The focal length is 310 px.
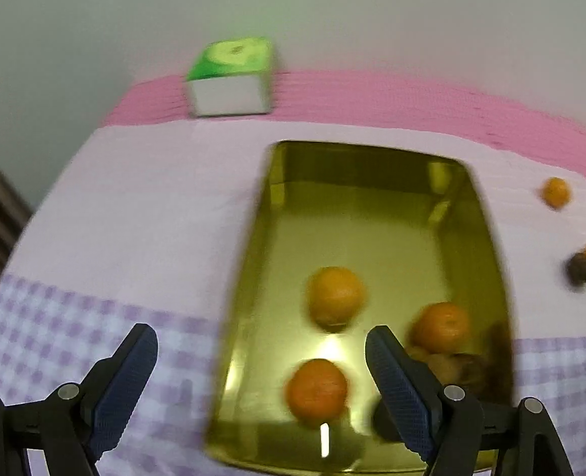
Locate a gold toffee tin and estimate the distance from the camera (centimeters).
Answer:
[259,225], 21.8 centimeters

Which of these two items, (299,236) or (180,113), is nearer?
(299,236)

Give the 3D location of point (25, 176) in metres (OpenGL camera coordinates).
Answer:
(-0.797, 0.194, -0.665)

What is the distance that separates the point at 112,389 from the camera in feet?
0.216

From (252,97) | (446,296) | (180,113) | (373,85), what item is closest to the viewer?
(446,296)

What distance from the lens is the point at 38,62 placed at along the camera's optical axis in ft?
1.262

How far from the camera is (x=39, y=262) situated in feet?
0.775

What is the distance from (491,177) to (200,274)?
12.77 inches

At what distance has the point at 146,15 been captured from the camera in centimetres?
35.1

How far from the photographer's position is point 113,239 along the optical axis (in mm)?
252

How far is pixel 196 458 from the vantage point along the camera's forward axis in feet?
0.508

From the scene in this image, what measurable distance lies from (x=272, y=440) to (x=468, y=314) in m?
0.170

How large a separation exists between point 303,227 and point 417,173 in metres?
0.116

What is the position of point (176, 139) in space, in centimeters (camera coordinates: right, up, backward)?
(-13.6, 11.8, -33.8)

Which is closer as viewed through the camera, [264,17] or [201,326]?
[201,326]

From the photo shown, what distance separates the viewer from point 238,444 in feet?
0.527

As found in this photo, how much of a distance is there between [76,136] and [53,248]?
460mm

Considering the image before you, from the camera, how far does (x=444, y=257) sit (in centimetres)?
24.0
